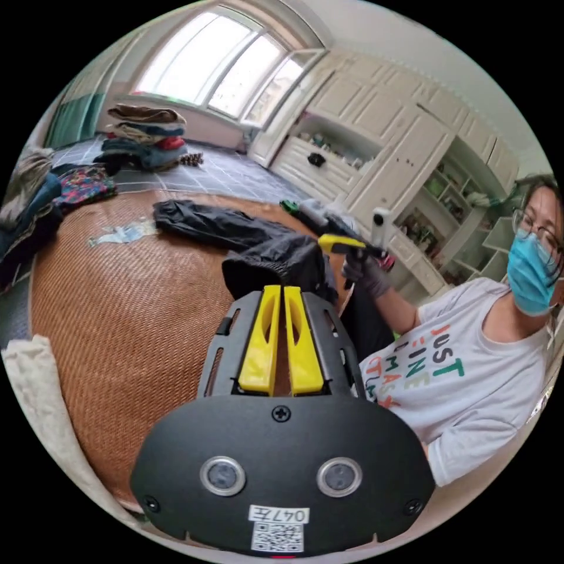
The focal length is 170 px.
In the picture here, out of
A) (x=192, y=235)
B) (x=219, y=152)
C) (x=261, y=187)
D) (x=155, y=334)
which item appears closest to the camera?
(x=155, y=334)

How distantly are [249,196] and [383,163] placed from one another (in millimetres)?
1551

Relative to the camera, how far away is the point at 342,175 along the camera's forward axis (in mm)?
1593

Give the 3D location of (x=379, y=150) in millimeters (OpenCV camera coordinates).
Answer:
(1097, -1566, 1327)

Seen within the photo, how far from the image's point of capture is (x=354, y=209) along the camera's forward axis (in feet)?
5.45

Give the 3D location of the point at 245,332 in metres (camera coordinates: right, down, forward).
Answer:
(-0.020, 0.024, 0.082)

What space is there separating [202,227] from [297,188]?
1936mm

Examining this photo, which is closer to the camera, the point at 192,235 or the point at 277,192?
the point at 192,235

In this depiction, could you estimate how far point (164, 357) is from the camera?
0.18 metres

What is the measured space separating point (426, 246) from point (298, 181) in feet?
6.60

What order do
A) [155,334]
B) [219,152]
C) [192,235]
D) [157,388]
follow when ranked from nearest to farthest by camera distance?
[157,388], [155,334], [192,235], [219,152]

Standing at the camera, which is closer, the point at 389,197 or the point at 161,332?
the point at 161,332

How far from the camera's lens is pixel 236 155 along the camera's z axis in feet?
6.23

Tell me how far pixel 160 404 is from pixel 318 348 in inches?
8.42

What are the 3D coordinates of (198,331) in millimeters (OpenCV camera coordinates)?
(-137, 73, 236)

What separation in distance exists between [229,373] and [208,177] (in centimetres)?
110.9

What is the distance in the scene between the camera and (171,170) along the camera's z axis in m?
0.63

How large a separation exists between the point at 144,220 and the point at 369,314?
0.86m

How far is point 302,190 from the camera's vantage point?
6.294ft

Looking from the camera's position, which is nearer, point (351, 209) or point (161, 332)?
point (161, 332)

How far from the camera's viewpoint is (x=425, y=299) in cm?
164.2

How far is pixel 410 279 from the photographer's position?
1.91 metres

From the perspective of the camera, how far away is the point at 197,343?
0.726 feet
